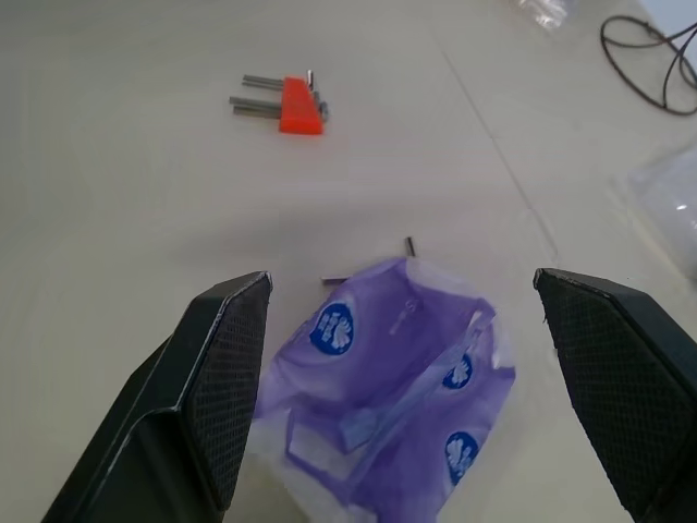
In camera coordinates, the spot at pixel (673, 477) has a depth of 0.06 meters.
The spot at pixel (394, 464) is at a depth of 0.19 meters.
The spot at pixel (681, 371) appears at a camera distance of 0.06 meters.
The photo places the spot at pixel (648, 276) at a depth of 0.38 meters.
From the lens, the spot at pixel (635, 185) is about 0.43 meters away.
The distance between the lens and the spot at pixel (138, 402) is 0.06 meters.
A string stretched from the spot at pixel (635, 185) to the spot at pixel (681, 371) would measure 0.45 meters.
